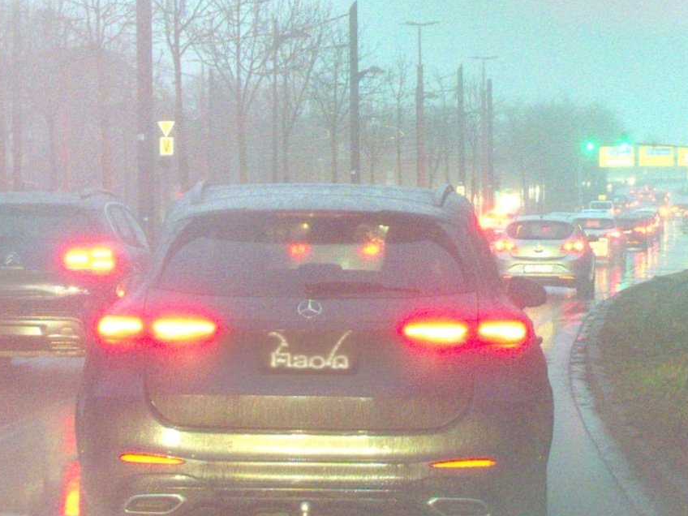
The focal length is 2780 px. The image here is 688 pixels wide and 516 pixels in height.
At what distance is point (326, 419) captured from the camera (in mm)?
9999

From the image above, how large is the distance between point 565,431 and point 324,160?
130cm

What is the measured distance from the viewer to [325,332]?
1001 cm

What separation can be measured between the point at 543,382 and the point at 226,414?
3.76 feet

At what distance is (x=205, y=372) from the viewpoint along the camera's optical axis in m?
10.0

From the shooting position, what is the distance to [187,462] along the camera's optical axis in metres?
10.0

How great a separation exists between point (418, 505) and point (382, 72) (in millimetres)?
1556

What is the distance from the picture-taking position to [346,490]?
392 inches

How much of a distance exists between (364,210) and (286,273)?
1.19 ft

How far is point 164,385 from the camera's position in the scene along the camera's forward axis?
33.0 feet

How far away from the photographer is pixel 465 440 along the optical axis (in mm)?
10010

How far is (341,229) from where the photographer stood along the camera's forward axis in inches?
396

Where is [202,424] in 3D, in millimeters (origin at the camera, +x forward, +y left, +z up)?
(10038, 510, -597)

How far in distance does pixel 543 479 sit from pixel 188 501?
1.28 meters

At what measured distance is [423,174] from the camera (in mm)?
10029

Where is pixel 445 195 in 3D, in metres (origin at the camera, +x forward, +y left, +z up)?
(10.01, -0.36, 0.23)

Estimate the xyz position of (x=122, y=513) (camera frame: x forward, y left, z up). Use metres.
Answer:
(9.98, 0.79, -0.91)

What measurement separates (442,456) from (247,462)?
70 centimetres
